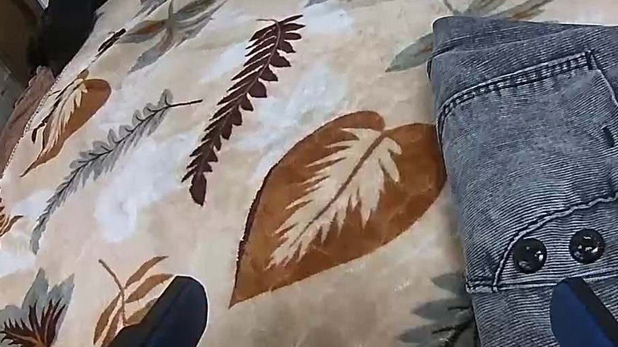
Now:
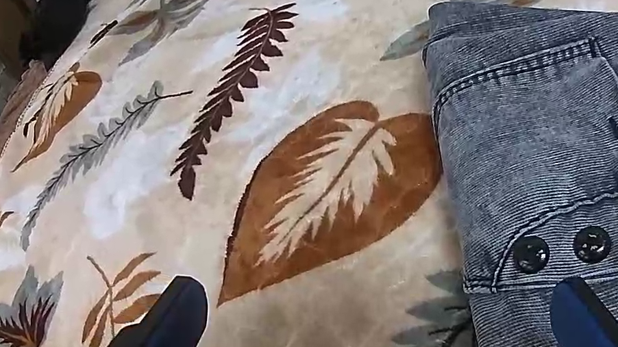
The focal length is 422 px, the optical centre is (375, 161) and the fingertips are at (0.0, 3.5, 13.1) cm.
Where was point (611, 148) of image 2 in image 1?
[605, 155]
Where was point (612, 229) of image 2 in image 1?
[605, 231]
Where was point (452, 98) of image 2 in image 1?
[455, 109]
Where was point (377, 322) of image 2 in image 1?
[383, 322]
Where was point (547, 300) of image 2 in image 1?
[545, 298]
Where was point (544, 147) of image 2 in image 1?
[542, 156]
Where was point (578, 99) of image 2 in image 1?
[574, 110]
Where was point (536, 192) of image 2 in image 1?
[535, 197]
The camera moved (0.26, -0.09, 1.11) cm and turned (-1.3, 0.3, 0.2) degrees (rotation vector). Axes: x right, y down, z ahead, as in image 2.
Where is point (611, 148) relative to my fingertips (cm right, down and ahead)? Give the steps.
Match in image 1: (605, 155)
Lens distortion: too large to triangulate
Depth ≈ 15.5 cm
Right of the camera ≈ 9.8 cm
Down from the camera ≈ -0.6 cm
Offset = (right, down, depth) - fingertips = (9.8, -0.6, 15.5) - (0.0, 3.5, 13.1) = (9.8, -4.1, 2.4) cm
Between the fingers? no
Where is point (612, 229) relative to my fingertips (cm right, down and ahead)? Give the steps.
Match in image 1: (605, 231)
Lens distortion: large, but it has little effect on this depth
Without the rotation = (605, 231) rotated by (1.3, -0.3, -0.2) degrees = (602, 220)
Parallax in x = 602 - 612 = -10 px
Pixels from centre = 602 - 375 = 227 px
Depth = (focal length · move right - pixels from centre · move ahead) / parallax = (422 · 0.26 - 227 · 1.11) / (-10) = (109.72 - 251.97) / (-10) = -142.25 / (-10) = 14.2 cm
Right of the camera ≈ 9.1 cm
Down from the camera ≈ 2.6 cm
Offset = (right, down, depth) - fingertips = (9.1, 2.6, 14.2) - (0.0, 3.5, 13.1) = (9.1, -0.9, 1.1) cm
Between the fingers? no
